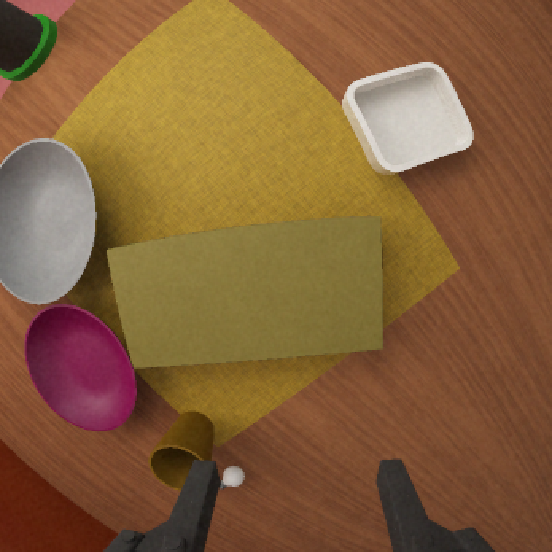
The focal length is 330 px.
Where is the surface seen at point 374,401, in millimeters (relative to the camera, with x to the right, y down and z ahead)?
(111, 139, 341)

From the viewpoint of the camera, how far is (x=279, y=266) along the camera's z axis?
0.275m

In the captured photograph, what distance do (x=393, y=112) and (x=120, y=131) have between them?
267 mm

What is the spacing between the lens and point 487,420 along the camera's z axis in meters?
0.342

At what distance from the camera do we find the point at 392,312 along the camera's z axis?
321mm

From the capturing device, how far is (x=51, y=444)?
1.244 feet

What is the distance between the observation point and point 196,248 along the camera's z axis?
275 millimetres

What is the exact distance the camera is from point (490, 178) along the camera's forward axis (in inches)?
11.39

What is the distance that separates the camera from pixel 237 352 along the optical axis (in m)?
0.291

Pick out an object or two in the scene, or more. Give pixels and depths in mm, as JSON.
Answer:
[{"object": "cup", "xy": [188, 438], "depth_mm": 295}, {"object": "box", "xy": [252, 291], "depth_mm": 280}, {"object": "bowl", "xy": [80, 368], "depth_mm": 344}, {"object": "tray", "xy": [406, 116], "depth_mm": 281}, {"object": "bulb", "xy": [231, 478], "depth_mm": 342}]

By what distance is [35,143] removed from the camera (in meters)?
0.257

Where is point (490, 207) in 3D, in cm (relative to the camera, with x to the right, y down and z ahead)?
(22.2, -8.1, 29.5)

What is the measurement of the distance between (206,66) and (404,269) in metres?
0.283

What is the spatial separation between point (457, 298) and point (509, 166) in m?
0.161

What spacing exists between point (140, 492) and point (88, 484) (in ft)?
0.326
